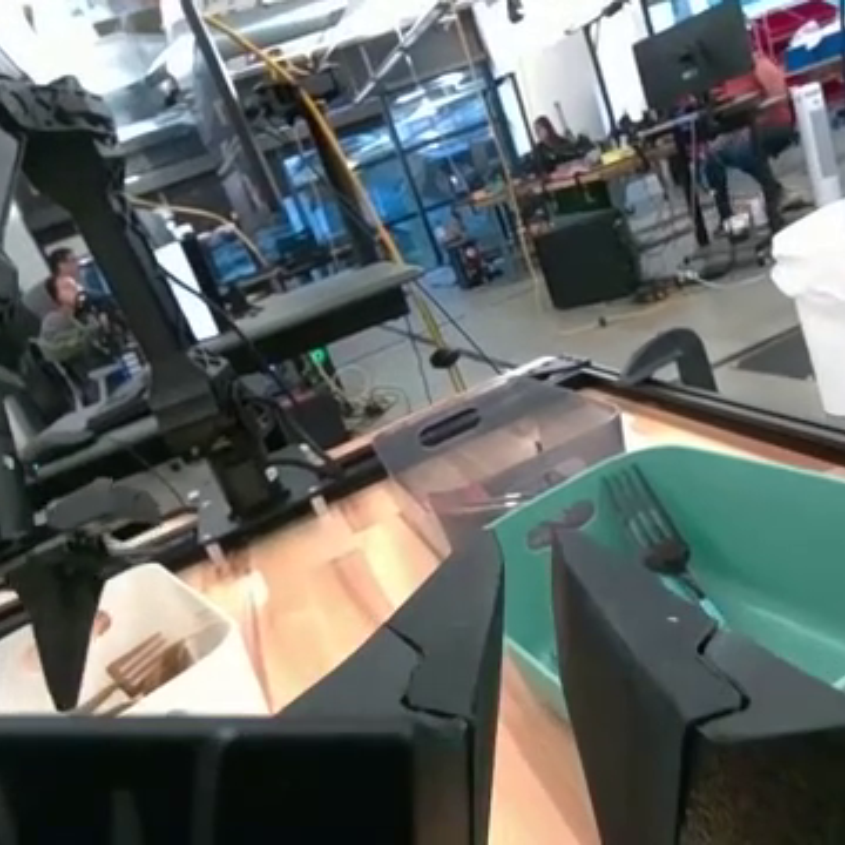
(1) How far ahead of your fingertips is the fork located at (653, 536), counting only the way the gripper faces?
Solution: The fork located at (653, 536): 10.8 inches.
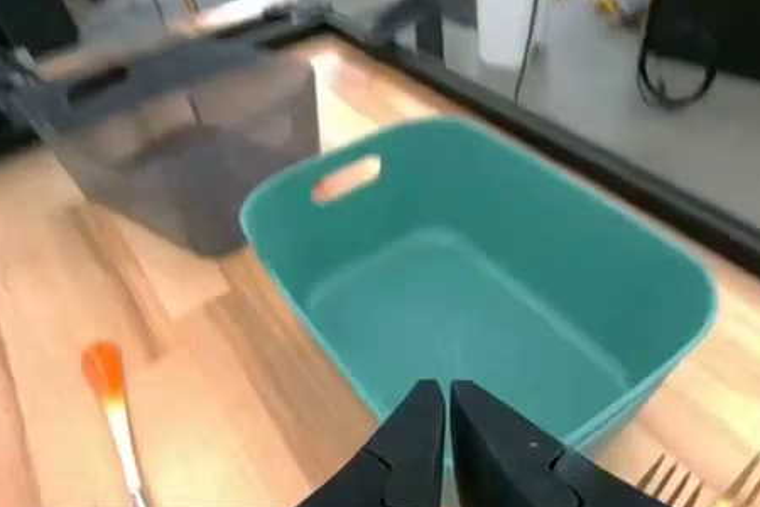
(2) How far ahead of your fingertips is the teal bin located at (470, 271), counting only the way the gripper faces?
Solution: The teal bin located at (470, 271): 9.2 inches.
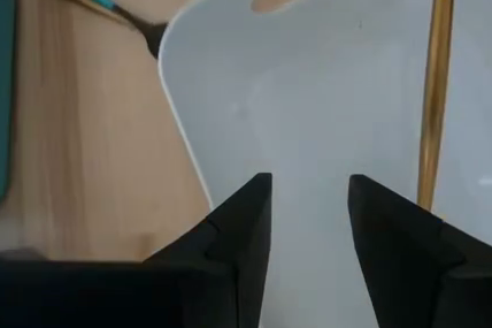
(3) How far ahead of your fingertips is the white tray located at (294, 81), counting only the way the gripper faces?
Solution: The white tray located at (294, 81): 4.5 inches.
